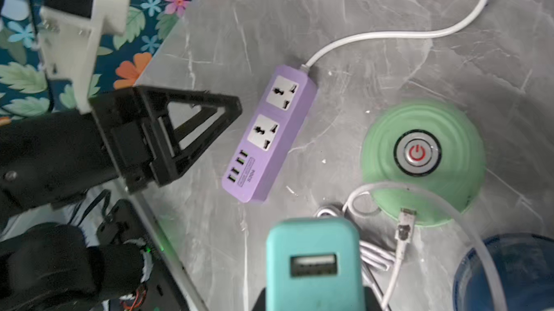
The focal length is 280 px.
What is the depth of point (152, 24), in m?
0.531
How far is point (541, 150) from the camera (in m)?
0.246
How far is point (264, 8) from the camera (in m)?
0.411
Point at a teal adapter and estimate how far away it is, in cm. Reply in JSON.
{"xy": [314, 279], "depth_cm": 7.1}
